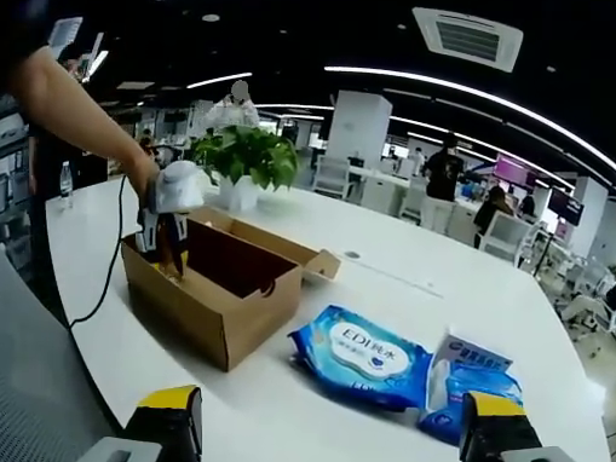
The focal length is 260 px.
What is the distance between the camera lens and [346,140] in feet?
17.81

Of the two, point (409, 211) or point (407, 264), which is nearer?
point (407, 264)

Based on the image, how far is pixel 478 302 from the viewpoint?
507mm

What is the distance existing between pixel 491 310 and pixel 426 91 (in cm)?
525.9

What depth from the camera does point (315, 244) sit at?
675 mm

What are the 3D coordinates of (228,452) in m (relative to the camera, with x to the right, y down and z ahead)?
(-0.082, 0.201, 0.163)

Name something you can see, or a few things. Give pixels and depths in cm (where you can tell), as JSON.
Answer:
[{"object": "box", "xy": [217, 307]}, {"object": "potted plant", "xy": [248, 155], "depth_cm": 76.4}, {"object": "blue wipes packet", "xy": [362, 352], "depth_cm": 27.9}, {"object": "grey mesh chair", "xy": [4, 362]}, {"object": "white table", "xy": [330, 445], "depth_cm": 18.6}]

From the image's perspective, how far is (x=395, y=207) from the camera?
10.928 feet

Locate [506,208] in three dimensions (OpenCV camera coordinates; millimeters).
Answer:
(2039, -330, 2089)

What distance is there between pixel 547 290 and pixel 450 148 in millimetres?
2795

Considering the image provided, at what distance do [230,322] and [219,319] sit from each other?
0.01 meters

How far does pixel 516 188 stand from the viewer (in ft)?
8.59

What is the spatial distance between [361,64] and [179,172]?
14.481 ft

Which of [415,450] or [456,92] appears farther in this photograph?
[456,92]

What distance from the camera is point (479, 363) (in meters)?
0.26

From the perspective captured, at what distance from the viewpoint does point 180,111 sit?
17.291 ft

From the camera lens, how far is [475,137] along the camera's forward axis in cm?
483.8

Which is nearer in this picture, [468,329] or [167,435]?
[167,435]
